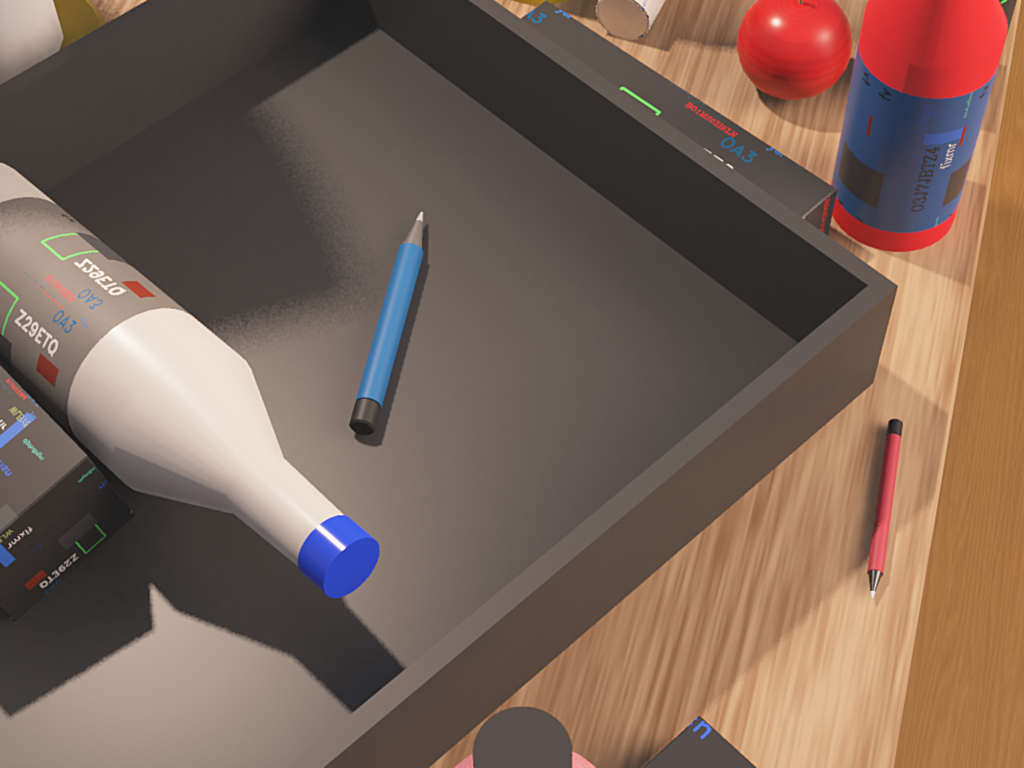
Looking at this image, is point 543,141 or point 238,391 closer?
point 238,391

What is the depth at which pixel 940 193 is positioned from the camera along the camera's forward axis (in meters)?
0.870

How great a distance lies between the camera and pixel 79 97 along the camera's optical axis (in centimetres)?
91.0

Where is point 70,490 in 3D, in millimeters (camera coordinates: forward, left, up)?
(746, 190, -46)

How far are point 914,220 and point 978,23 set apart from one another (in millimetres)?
121

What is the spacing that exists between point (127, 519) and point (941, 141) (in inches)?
16.76

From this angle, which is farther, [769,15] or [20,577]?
[769,15]

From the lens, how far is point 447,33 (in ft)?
3.112

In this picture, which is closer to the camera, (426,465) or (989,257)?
(426,465)

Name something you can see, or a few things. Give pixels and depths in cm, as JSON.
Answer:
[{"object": "marker", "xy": [388, 333], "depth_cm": 85.5}]

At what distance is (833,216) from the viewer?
916 millimetres

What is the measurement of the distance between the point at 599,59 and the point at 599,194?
0.248ft

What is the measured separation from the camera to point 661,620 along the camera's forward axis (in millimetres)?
775

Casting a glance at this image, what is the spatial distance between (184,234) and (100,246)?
0.102m

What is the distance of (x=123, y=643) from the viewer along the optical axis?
769 mm

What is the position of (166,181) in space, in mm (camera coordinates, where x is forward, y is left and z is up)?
(936, 187, 110)

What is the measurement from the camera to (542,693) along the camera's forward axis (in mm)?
755

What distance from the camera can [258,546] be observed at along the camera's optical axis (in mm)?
798
